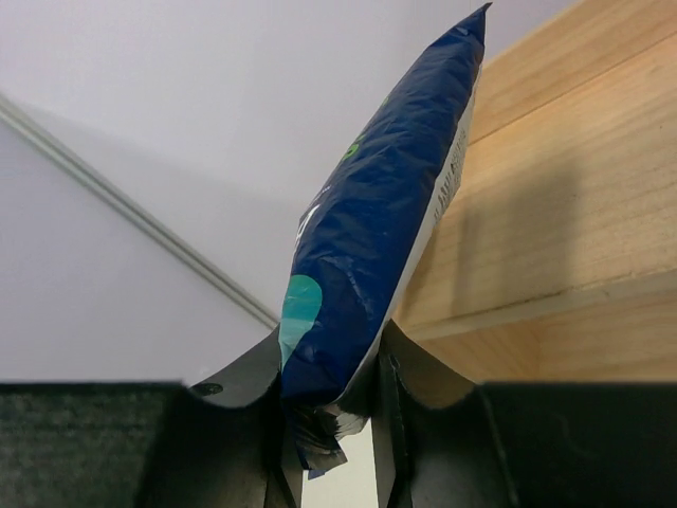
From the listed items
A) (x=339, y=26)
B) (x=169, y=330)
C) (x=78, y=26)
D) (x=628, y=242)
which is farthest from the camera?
(x=169, y=330)

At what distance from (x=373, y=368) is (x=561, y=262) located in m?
0.157

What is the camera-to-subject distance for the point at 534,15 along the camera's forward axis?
409 mm

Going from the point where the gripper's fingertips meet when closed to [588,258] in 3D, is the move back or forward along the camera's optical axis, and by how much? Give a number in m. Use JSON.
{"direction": "forward", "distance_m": 0.054}

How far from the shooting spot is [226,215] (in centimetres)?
79.0

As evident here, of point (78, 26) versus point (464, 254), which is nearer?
point (464, 254)

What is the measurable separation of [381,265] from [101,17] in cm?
65.2

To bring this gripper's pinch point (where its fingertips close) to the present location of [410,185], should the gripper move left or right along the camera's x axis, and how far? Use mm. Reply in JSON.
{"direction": "right", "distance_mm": 20}

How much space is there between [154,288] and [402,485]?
0.887m

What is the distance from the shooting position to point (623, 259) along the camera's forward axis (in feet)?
0.621

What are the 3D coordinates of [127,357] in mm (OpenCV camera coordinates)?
(-409, 187, 781)

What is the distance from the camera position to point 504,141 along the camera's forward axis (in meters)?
0.327

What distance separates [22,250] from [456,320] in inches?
30.75

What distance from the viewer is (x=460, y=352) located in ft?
1.058

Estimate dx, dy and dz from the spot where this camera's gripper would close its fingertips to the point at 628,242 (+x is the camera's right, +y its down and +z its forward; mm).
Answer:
(137, -27, 44)

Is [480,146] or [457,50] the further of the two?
[480,146]

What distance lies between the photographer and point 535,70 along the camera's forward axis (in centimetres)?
30.3

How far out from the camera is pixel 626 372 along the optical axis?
0.361 meters

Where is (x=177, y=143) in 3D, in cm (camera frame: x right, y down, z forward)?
(-27.6, -19.2, 68.8)

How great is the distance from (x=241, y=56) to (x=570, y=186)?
45.9 cm

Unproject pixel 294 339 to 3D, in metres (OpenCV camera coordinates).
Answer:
(-0.011, 0.018, 0.092)

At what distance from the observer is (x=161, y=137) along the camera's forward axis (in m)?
0.688

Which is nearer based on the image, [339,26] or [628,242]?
[628,242]

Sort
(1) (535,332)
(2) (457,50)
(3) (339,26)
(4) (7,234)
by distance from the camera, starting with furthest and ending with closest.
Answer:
(4) (7,234), (3) (339,26), (1) (535,332), (2) (457,50)

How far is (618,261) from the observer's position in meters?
0.191

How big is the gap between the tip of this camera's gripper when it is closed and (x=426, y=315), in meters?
0.124

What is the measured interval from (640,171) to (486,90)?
0.147 metres
